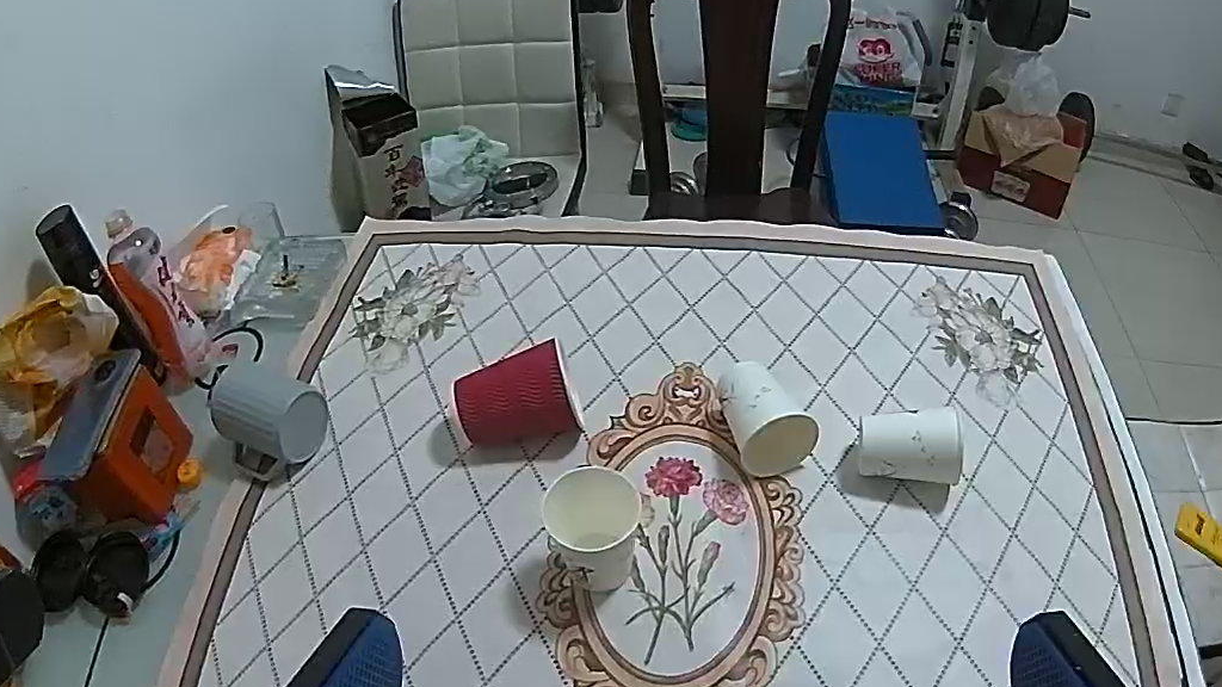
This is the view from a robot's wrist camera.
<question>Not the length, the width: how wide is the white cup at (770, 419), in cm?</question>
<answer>approximately 6.3cm</answer>
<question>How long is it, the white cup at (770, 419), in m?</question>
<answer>approximately 0.106m</answer>
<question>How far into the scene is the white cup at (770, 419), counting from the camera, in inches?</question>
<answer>approximately 24.2in</answer>
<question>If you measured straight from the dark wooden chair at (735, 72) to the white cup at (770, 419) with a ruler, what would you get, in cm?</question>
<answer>approximately 97.6cm</answer>
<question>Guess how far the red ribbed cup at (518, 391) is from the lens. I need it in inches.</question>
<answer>approximately 24.8in</answer>
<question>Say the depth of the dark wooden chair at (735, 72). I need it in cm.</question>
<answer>approximately 133.2cm</answer>
